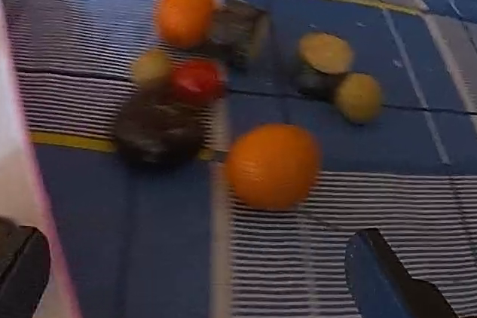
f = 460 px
the orange located at [273, 167] grasp width:
4.1 centimeters
the orange located at [273, 167] range from camera:
18.6 centimeters
